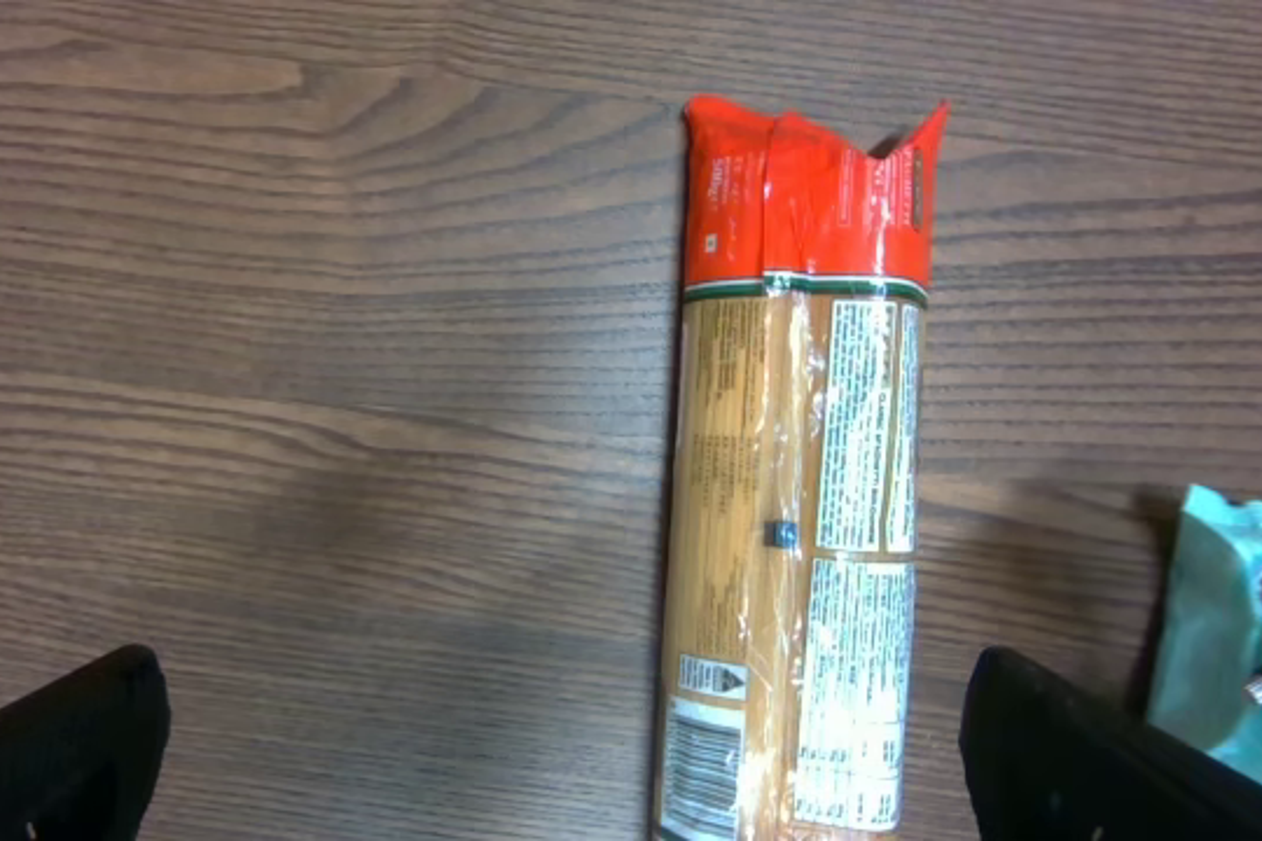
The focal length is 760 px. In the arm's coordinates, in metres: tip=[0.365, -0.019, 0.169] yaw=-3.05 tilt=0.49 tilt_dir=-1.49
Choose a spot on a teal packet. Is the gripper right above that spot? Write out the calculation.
Teal packet: at (1232, 580)
Going straight down, the gripper lands at: (545, 531)
Error right in the picture ~ 0.227 m
Error up in the picture ~ -0.011 m
Picture right, in the arm's axes = (cos(yaw), sin(yaw)) = (cos(-3.05), sin(-3.05)) = (-0.996, -0.091)
Picture up, in the arm's axes = (-sin(yaw), cos(yaw)) = (0.091, -0.996)
Move = error right * picture right + error up * picture up = 0.227 * (-0.996, -0.091) + (-0.011) * (0.091, -0.996) = (-0.227, -0.010) m
Goal = tip + move = (0.365, -0.019) + (-0.227, -0.010) = (0.138, -0.029) m
Distance to move = sqrt((-0.227)**2 + (-0.010)**2) = 0.227 m
Lined up (within 0.02 m)? 0.227 >= 0.02, so no
